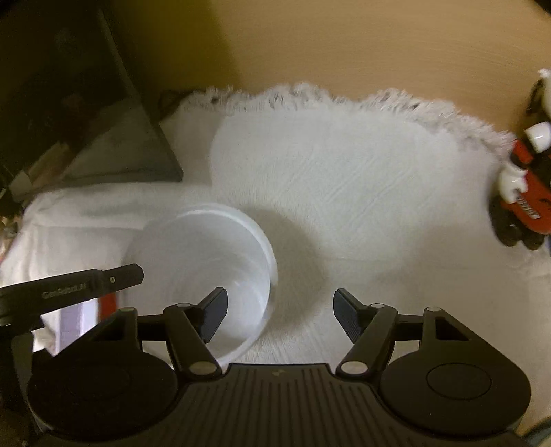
1. What is the depth value of pixel (336, 196)?
(1) 0.51 m (2) 0.26 m (3) 0.13 m
2
2. For the log: distance between pixel (418, 263) and pixel (107, 56)?
(1) 0.17 m (2) 0.25 m (3) 0.36 m
3
3. the camera and pixel (138, 209) more than 0.2 m apart?
(1) No (2) Yes
2
4. Give me the depth of pixel (107, 56).
(1) 0.14 m (2) 0.10 m
1
5. Verify: pixel (365, 244) has smaller depth from the camera than pixel (188, 328).
(1) Yes (2) No
2
6. What's the range from the camera to pixel (418, 263)?
(1) 0.11 m (2) 0.23 m
2
7. Looking at this photo, what's the depth of pixel (448, 79)?
(1) 0.31 m (2) 0.47 m (3) 0.13 m (4) 0.20 m
4
